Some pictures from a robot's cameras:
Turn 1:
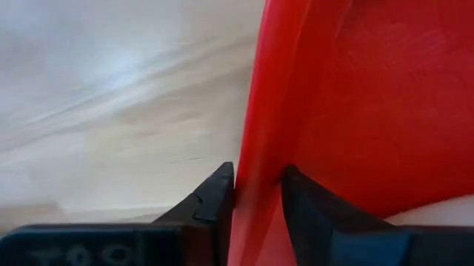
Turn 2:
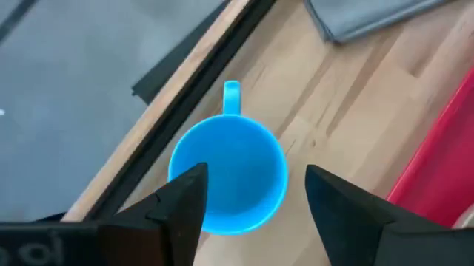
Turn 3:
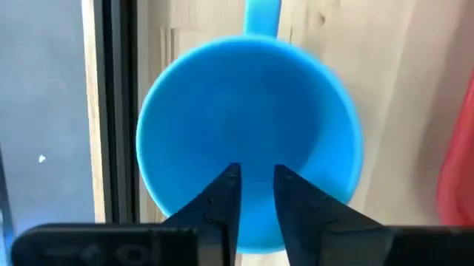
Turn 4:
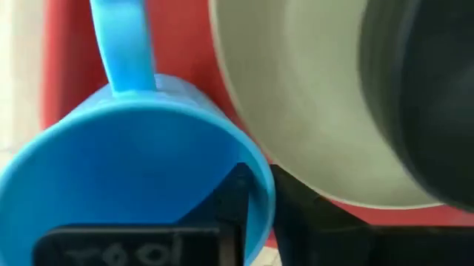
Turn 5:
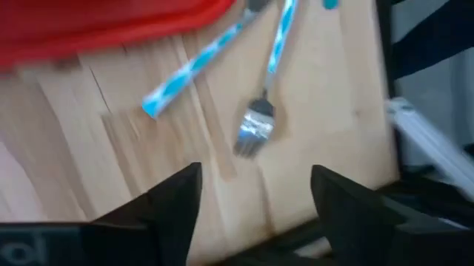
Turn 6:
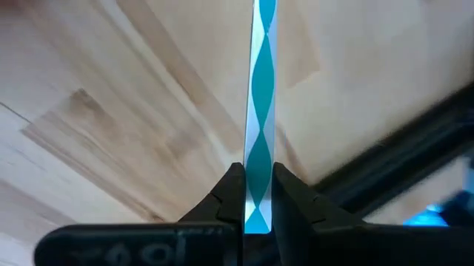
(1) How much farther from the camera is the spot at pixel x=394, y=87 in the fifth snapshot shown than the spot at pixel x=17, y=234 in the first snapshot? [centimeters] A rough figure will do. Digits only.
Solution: 29
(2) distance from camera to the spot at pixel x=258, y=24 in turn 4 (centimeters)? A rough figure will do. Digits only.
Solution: 13
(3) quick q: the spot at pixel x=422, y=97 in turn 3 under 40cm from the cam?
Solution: yes
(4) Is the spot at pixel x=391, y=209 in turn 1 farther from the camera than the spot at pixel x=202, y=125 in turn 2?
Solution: no
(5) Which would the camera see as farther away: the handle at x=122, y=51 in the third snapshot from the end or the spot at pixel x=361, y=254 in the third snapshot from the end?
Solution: handle at x=122, y=51 in the third snapshot from the end
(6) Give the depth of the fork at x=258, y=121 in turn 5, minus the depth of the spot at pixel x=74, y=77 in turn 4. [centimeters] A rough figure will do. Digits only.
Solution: 13
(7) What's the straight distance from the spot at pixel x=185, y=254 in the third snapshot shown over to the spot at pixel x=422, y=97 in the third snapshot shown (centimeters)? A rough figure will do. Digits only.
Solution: 19
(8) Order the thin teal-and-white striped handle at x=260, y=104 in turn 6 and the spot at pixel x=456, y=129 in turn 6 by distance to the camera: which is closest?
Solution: thin teal-and-white striped handle at x=260, y=104 in turn 6
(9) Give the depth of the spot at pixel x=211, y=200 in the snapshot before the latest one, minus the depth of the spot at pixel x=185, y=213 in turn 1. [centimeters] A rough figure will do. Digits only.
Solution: 20
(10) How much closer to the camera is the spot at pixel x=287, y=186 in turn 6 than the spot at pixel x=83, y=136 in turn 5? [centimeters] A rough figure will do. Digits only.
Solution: 13
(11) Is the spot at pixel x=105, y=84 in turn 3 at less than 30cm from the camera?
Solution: yes
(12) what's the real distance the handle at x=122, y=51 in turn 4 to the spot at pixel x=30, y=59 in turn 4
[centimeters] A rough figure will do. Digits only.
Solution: 12
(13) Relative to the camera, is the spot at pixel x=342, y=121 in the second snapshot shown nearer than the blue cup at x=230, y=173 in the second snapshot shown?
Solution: no
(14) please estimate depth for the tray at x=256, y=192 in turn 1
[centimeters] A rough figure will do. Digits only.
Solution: 10
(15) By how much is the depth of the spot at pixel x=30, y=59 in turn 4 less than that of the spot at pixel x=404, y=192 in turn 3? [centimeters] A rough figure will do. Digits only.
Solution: 3
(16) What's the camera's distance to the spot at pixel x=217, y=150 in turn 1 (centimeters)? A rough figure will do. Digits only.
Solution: 12
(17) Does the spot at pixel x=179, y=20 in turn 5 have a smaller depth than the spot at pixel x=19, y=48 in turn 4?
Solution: no
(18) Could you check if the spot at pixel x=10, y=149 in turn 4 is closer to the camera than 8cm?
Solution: no
